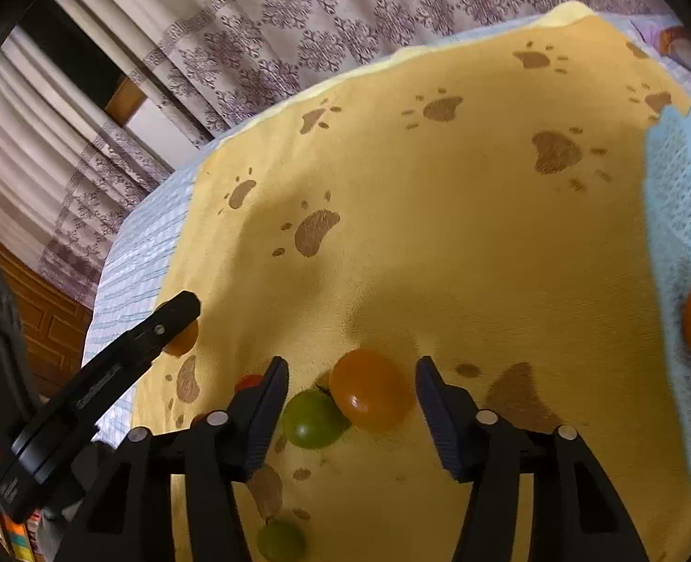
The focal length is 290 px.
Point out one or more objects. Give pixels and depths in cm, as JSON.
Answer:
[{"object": "orange tomato", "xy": [369, 389], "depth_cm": 11.9}]

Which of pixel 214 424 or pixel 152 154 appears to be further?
pixel 152 154

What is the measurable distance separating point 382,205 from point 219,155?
1.098ft

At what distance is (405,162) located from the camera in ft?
0.669

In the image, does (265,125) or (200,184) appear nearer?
(265,125)

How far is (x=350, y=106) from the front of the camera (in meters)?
0.276

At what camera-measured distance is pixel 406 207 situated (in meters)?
0.184

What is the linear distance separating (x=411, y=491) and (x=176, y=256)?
378mm

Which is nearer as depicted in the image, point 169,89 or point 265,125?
point 265,125

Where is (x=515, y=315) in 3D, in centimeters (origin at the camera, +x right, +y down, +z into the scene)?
(8.3, 1.6, 12.0)

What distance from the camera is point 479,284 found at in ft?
0.451

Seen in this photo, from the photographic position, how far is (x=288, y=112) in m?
0.338

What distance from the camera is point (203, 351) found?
0.219 meters

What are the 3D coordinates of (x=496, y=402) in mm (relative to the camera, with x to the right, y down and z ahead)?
(69, 55, 108)

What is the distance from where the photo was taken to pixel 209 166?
40.1 cm

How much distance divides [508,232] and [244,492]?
0.769 feet

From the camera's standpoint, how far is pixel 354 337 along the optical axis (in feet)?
0.532

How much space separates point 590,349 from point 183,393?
0.957 feet
